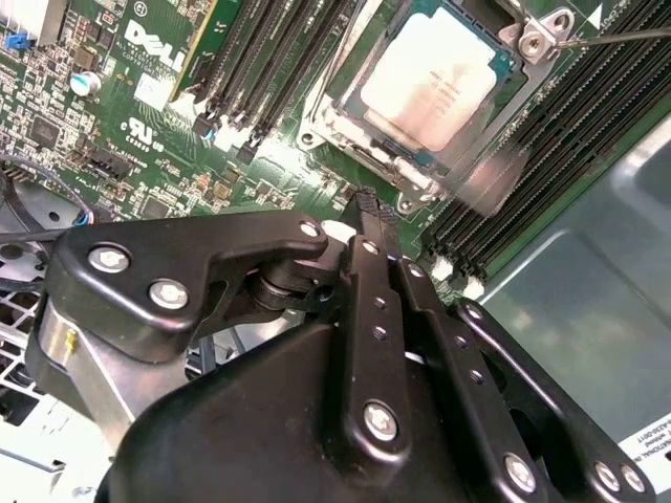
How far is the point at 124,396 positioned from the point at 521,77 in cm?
17.6

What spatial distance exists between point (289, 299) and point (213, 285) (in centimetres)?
2.3

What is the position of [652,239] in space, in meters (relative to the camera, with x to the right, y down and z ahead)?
(0.118, -0.004, 0.152)

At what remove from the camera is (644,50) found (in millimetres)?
159

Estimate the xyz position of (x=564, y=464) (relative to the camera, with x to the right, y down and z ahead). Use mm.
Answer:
(47, 44, 85)

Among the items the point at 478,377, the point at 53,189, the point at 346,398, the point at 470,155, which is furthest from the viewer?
the point at 53,189

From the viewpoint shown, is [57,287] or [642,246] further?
[642,246]

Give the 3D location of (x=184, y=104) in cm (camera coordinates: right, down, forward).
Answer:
(-5.8, -5.6, 16.1)

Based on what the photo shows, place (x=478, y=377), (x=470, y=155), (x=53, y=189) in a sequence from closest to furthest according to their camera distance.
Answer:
(x=478, y=377)
(x=470, y=155)
(x=53, y=189)

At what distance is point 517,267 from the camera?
0.206m

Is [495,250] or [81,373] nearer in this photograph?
[81,373]

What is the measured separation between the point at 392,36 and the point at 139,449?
0.160 m

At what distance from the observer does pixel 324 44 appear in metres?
0.164

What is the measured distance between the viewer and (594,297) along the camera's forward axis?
16.0cm

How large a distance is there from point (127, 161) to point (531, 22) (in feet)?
0.597

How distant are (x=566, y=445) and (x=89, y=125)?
213mm

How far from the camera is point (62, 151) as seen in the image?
0.638ft

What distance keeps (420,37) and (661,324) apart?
0.130 metres

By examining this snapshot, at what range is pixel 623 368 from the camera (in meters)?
0.136

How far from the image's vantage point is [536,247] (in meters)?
0.202

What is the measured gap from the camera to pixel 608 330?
0.148 m

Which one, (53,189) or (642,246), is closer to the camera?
(642,246)

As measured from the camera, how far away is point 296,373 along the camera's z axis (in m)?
0.073
